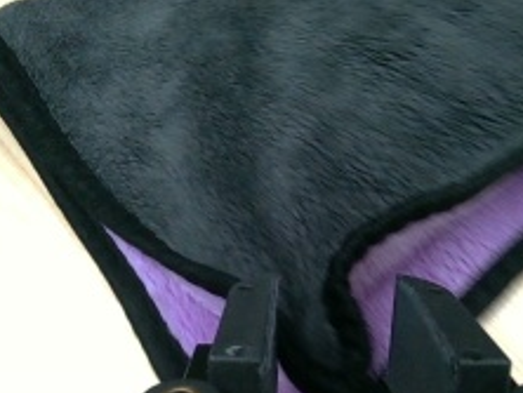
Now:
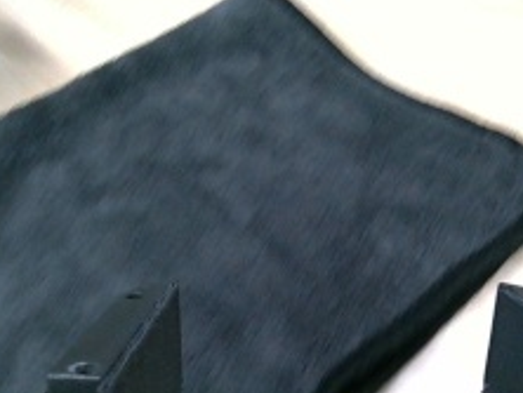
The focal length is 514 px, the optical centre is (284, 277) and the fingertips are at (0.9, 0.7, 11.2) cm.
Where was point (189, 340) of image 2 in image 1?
[506, 65]
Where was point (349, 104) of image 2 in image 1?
out of view
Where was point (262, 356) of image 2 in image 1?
out of view
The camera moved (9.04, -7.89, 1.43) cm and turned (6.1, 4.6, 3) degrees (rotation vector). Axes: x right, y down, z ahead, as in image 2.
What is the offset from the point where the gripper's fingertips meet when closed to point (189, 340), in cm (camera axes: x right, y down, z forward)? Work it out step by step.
Match in image 1: (506, 65)
Lens distortion: small
With the camera's turn undone = (506, 65) rotated by (-6.1, -4.6, -3) degrees = (442, 122)
Disparity in x = 442 − 189 = 253 px
Pixels from centre = 442 − 284 = 158 px
Depth = (focal length × move right − pixels from centre × move ahead) ÷ disparity = (514 × 9.04 − 158 × 1.43) ÷ 253 = (4646.56 − 225.94) ÷ 253 = 4420.62 ÷ 253 = 17.5 cm
Right of the camera = (x − centre x) × depth ÷ focal length = (189 − 284) × 17.5 ÷ 514 = -3.2 cm
Down from the camera = (y − centre y) × depth ÷ focal length = (340 − 277) × 17.5 ÷ 514 = 2.1 cm
Offset = (right, down, depth) − fingertips = (-3.2, 2.1, 17.5) − (0.9, 0.7, 11.2) = (-4.1, 1.4, 6.3) cm
Between the fingers? no
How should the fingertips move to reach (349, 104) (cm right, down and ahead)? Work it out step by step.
Match in image 1: out of view, so can't triangulate
Depth ≈ 23.7 cm
Right of the camera = (x − centre x) × depth ÷ focal length = (349 − 284) × 23.7 ÷ 514 = 3.0 cm
Down from the camera = (y − centre y) × depth ÷ focal length = (104 − 277) × 23.7 ÷ 514 = -8.0 cm
Offset = (right, down, depth) − fingertips = (3.0, -8.0, 23.7) − (0.9, 0.7, 11.2) = (2.1, -8.7, 12.5) cm
Between the fingers? no
